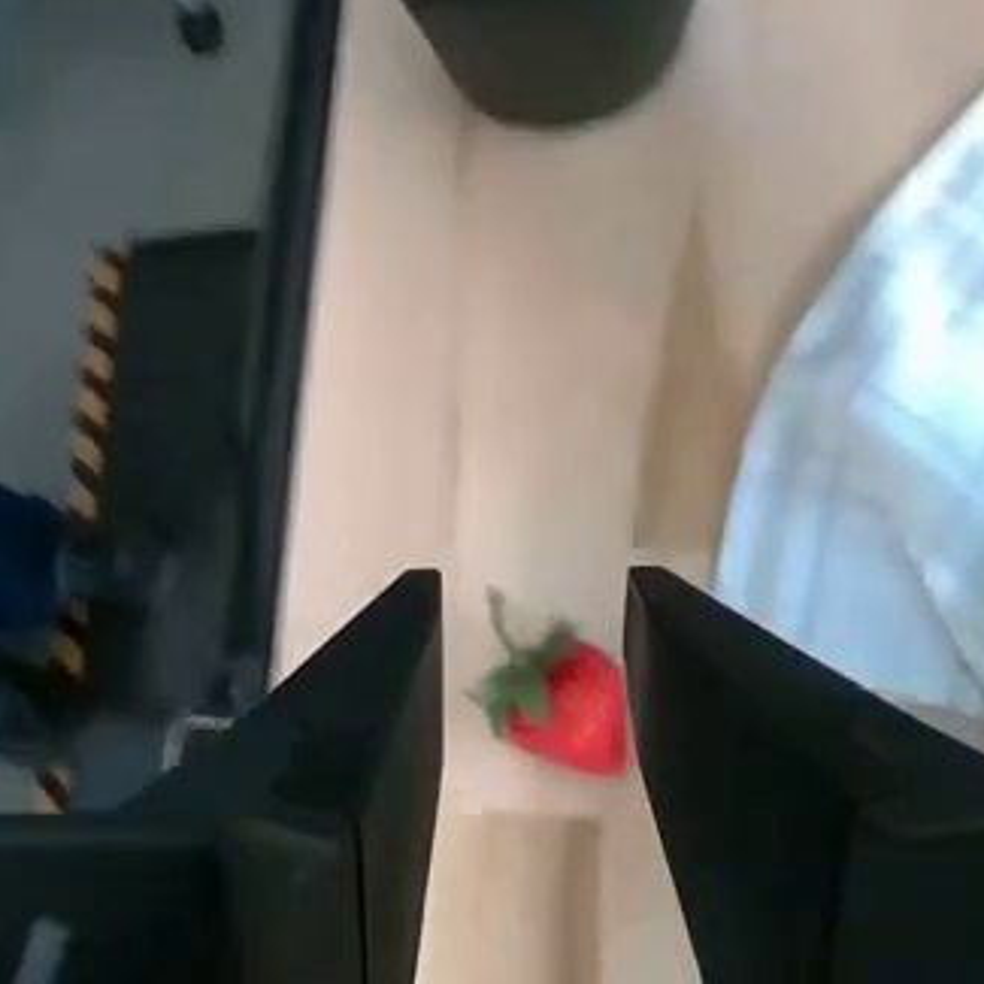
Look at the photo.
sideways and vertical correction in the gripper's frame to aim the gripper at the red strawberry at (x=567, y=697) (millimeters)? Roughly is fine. right: 17 millimetres, down: 87 millimetres
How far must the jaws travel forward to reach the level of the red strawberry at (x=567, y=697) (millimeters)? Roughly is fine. 107 millimetres
